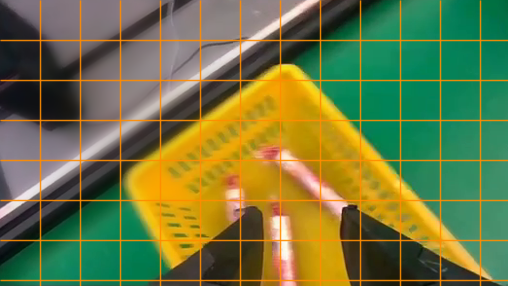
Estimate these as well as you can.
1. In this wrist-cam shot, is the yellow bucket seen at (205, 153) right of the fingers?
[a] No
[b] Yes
a
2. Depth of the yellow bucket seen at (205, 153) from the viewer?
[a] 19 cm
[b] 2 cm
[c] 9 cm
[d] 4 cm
a
